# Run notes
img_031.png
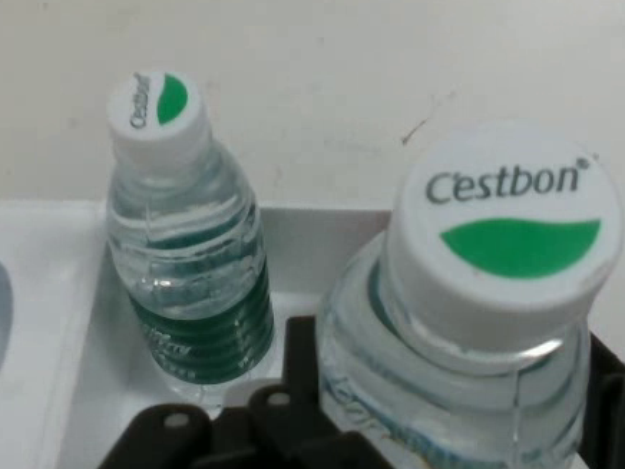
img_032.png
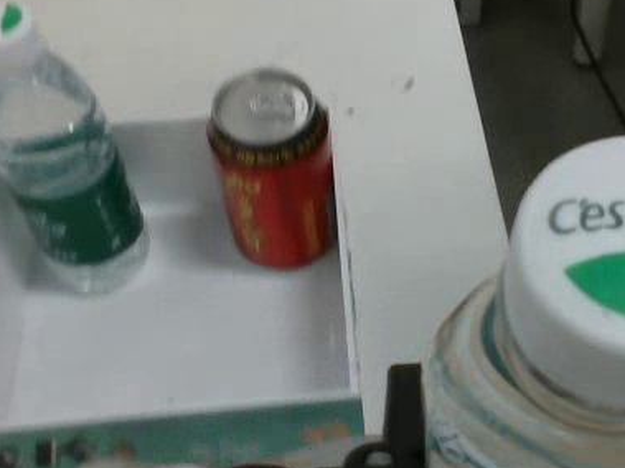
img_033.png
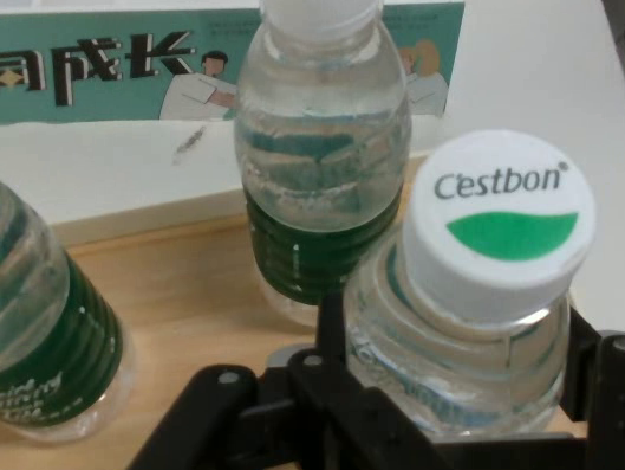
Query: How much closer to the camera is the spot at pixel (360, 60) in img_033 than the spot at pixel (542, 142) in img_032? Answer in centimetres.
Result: 121.1
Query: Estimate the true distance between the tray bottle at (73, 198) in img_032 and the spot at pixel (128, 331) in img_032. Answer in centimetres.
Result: 9.4
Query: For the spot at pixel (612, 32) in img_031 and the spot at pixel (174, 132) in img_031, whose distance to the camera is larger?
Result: spot at pixel (612, 32) in img_031
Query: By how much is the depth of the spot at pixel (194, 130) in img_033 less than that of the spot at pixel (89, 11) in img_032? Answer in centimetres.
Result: 37.7
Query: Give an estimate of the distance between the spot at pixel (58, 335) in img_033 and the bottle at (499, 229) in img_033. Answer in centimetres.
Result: 16.2
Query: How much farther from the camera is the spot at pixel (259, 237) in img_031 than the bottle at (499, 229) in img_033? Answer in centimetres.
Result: 21.0
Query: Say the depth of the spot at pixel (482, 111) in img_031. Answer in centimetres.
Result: 53.0
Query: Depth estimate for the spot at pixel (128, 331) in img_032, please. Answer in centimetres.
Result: 58.5
